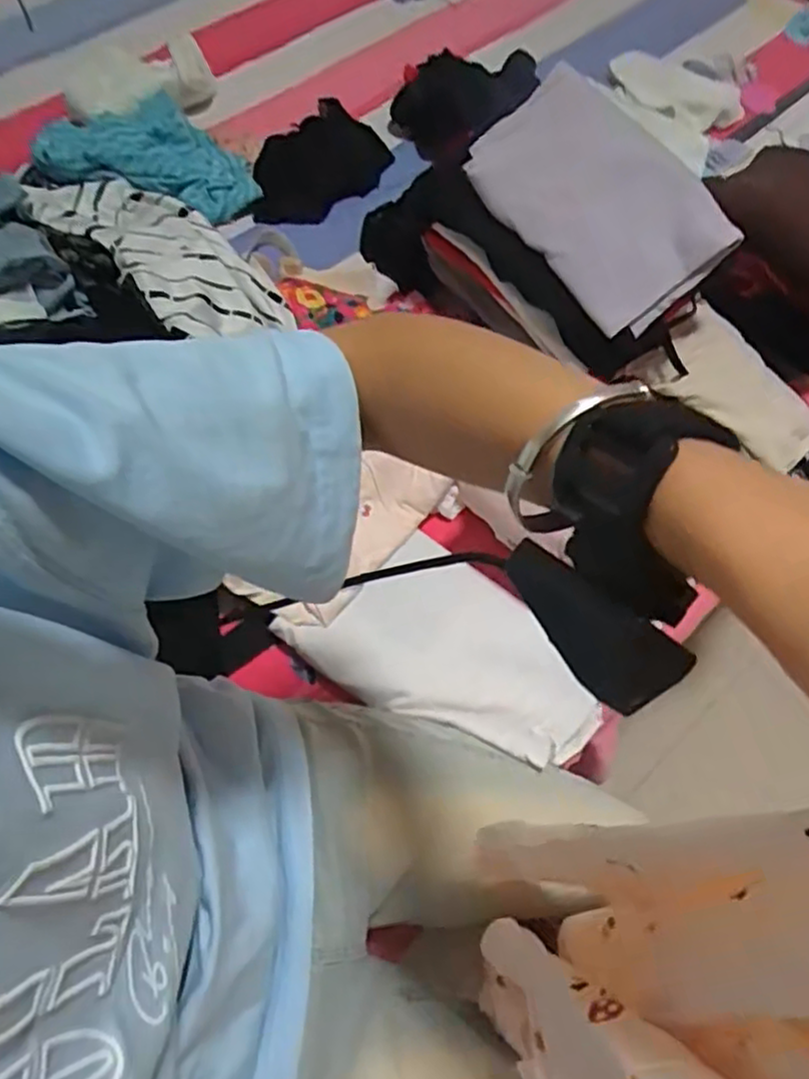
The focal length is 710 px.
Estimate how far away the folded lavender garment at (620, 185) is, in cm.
67.0
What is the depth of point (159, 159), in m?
0.810
